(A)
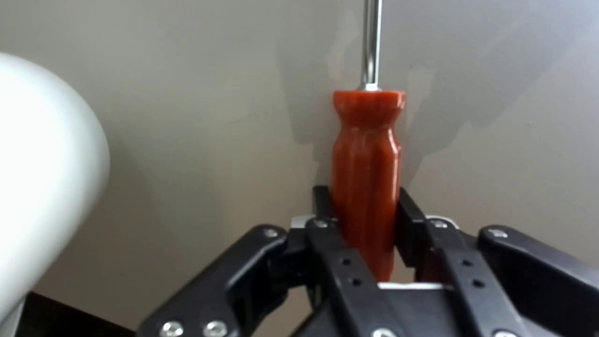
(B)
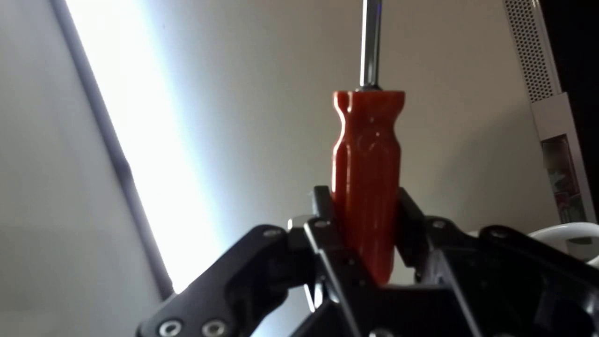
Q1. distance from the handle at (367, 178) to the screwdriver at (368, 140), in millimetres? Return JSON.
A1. {"result_mm": 15}

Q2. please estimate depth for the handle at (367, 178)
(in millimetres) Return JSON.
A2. {"result_mm": 140}

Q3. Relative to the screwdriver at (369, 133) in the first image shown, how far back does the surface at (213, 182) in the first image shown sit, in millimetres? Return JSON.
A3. {"result_mm": 27}

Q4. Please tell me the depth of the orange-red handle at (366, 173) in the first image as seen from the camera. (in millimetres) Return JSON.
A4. {"result_mm": 140}

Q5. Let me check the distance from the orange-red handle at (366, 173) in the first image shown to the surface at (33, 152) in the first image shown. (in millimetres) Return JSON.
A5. {"result_mm": 109}

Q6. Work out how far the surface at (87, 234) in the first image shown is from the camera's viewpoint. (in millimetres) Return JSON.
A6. {"result_mm": 167}

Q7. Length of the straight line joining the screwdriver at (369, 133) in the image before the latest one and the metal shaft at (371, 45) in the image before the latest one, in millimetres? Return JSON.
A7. {"result_mm": 40}

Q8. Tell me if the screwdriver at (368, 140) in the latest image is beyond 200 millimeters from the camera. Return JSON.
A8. {"result": false}

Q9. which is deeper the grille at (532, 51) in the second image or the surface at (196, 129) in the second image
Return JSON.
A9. {"result": "grille at (532, 51) in the second image"}

